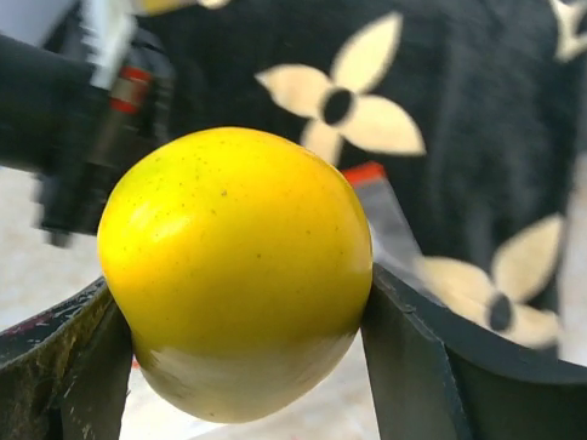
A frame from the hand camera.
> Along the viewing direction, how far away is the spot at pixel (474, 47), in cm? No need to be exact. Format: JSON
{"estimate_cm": 40}
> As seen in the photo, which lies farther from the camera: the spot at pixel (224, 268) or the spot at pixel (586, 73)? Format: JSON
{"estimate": "spot at pixel (586, 73)"}
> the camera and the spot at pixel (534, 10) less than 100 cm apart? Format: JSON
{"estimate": true}
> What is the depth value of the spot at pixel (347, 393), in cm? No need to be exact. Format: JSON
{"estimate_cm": 42}
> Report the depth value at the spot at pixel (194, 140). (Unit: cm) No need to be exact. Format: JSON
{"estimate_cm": 10}
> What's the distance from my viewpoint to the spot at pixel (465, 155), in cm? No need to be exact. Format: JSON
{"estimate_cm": 38}
